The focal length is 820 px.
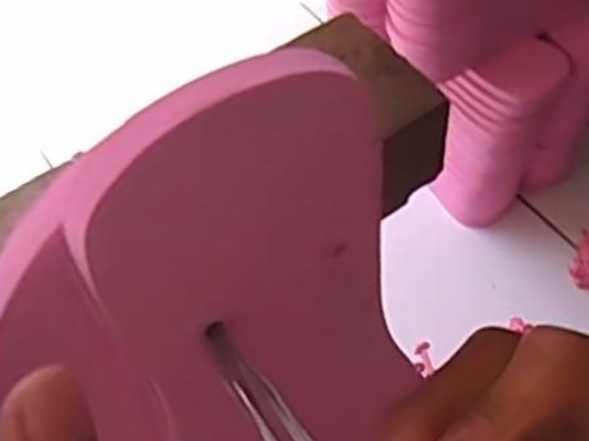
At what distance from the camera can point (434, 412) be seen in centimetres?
18.3

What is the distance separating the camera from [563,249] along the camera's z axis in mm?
875

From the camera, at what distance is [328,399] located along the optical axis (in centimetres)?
23.3

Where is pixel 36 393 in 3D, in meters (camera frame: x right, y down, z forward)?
(-0.046, 0.031, 0.157)

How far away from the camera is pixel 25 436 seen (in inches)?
6.02

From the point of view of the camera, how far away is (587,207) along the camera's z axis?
0.870 metres

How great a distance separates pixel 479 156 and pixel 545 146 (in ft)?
0.318

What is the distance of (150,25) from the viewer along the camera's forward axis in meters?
1.367

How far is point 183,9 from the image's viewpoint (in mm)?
1322

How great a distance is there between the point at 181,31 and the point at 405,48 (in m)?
0.687

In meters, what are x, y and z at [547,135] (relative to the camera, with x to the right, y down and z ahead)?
(0.255, -0.086, 0.797)

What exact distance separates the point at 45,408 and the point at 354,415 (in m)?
0.103

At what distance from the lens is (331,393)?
233 mm

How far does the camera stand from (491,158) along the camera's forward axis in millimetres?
760

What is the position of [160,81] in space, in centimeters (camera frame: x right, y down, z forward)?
(-21.1, -22.4, 134.9)

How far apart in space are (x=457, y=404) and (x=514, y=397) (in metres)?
0.015
